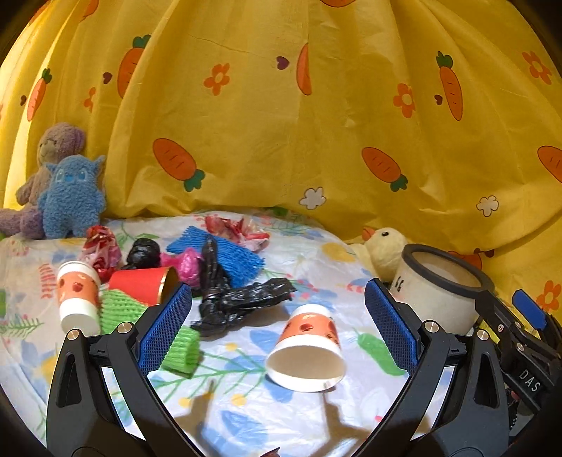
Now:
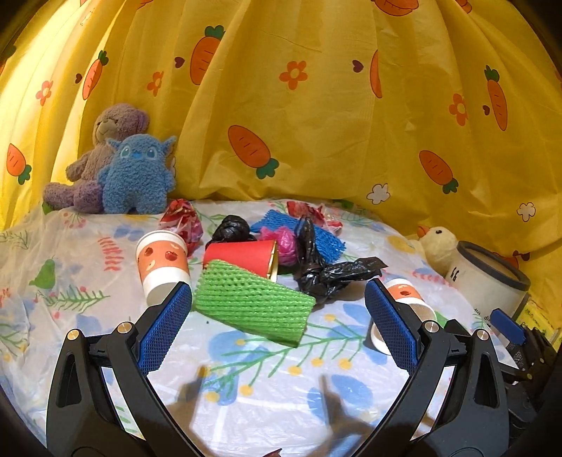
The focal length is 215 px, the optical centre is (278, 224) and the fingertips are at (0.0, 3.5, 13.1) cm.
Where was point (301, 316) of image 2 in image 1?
[180, 351]
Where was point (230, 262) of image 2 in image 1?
[125, 292]
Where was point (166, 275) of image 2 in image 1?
[72, 306]
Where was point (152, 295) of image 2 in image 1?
[64, 324]
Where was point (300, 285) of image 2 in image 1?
[200, 312]
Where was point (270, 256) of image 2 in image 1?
[160, 284]
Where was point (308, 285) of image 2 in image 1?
[206, 313]
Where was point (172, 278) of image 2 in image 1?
[77, 309]
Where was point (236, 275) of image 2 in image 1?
[126, 306]
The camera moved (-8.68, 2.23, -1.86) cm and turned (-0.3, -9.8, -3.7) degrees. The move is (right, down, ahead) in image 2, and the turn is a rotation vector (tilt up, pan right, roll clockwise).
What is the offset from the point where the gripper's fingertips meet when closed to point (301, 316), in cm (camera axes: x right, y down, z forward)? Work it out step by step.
In image 1: (180, 351)
Lens distortion: too large to triangulate
Depth by eye ~ 18.0 cm
Right of the camera ~ 2.1 cm
Down from the camera ~ 8.3 cm
From the fingertips = (right, down, depth) - fingertips = (2.1, 8.3, 18.0) - (0.0, 3.5, 13.1) = (2.1, 4.8, 4.9) cm
Is that point where the fingertips would close? no
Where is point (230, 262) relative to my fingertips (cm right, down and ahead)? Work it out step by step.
In image 1: (125, 292)
Lens distortion: too large to triangulate
Depth by eye ~ 23.5 cm
Right of the camera ~ -5.4 cm
Down from the camera ~ 4.3 cm
From the fingertips = (right, down, depth) - fingertips = (-5.4, 4.3, 23.5) - (0.0, 3.5, 13.1) = (-5.4, 0.8, 10.4) cm
Is that point where the fingertips would close? no
